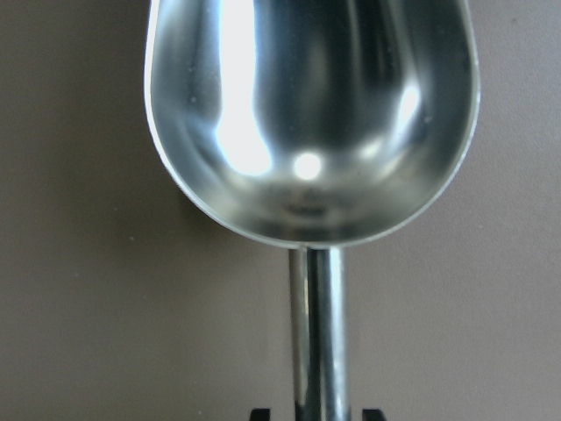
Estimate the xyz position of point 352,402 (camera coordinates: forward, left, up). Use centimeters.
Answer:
(18.5, -3.2, -8.8)

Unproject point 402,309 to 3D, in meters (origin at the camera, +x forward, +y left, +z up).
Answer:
(0.178, -0.053, -0.044)

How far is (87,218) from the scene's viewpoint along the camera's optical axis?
0.537 feet

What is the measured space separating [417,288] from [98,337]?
0.139m

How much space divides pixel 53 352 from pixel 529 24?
0.778 feet

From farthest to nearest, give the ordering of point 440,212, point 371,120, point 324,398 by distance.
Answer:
point 440,212 → point 371,120 → point 324,398

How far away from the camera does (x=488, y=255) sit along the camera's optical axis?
0.175 meters

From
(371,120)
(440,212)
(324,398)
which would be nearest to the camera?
(324,398)

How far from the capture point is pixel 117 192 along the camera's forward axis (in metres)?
0.162

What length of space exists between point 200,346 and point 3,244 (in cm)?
9.1

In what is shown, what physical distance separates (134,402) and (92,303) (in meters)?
0.049

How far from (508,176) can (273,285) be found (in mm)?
109

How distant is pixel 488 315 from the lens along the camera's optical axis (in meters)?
0.180

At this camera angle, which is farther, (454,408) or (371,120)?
(454,408)

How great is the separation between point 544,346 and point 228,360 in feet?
0.472

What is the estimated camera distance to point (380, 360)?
182 millimetres

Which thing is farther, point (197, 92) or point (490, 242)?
point (490, 242)

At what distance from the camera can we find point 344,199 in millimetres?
141

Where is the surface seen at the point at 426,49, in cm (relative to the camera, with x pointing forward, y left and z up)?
(14.2, -5.1, 5.6)

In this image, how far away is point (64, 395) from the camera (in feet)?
0.582

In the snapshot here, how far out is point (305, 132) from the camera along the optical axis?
0.145m

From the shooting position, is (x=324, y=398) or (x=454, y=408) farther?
(x=454, y=408)

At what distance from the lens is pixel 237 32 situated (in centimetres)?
13.9
